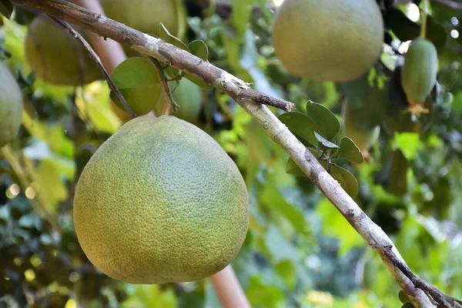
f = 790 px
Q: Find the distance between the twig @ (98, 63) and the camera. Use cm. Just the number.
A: 69.2
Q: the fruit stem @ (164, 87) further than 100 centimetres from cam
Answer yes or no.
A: no
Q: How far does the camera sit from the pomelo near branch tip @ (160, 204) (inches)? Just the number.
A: 24.9
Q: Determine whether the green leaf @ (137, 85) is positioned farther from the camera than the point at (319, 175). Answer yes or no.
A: yes
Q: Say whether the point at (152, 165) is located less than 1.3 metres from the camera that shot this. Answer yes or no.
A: yes
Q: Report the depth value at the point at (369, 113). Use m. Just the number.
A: 1.000
